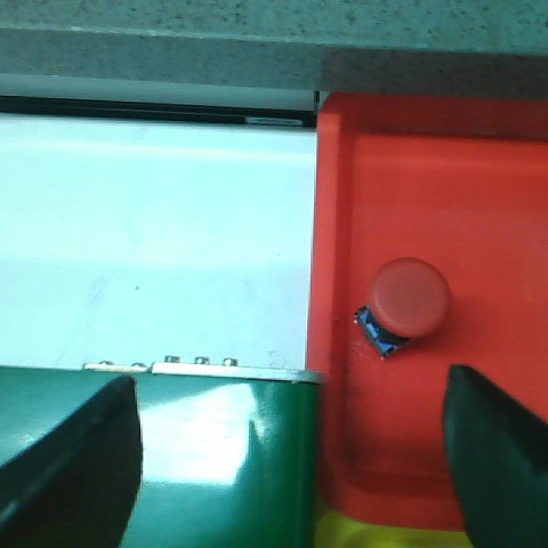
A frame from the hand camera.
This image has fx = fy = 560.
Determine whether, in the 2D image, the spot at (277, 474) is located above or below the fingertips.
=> below
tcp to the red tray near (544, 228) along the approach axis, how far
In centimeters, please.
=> approximately 24.0 cm
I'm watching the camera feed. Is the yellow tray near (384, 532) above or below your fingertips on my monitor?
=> below
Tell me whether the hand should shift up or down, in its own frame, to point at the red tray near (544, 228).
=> down
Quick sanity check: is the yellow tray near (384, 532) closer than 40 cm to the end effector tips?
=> yep
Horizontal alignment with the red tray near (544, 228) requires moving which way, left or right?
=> right
